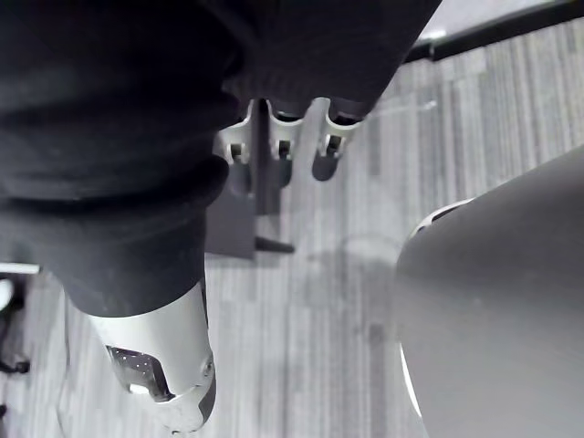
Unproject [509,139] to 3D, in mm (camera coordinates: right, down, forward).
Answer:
(417, -165, 509)

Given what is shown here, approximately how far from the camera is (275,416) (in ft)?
2.11

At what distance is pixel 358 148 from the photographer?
0.65m

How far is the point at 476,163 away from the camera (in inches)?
20.83

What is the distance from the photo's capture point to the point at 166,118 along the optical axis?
0.157 feet

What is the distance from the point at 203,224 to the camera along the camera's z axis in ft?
0.24

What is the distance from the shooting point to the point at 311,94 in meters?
0.08

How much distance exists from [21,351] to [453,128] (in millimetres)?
1931

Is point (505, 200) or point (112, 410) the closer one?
point (505, 200)

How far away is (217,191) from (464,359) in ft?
0.32

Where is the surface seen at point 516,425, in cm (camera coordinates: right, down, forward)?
(6.6, 5.6, 7.6)

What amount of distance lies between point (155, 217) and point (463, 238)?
106 millimetres

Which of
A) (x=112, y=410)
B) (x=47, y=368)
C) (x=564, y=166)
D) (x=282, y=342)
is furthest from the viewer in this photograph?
(x=47, y=368)

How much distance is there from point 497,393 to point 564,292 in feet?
0.12

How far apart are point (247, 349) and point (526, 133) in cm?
75.6

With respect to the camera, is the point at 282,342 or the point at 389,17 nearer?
the point at 389,17

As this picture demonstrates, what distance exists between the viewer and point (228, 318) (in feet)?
2.49

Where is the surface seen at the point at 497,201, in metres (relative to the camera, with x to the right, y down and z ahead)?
(0.076, -0.010, 0.099)

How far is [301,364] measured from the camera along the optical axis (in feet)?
2.08

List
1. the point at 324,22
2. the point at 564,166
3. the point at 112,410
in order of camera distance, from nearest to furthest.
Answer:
the point at 324,22, the point at 564,166, the point at 112,410

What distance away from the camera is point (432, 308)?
0.354ft

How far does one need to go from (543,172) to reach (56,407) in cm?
159.9
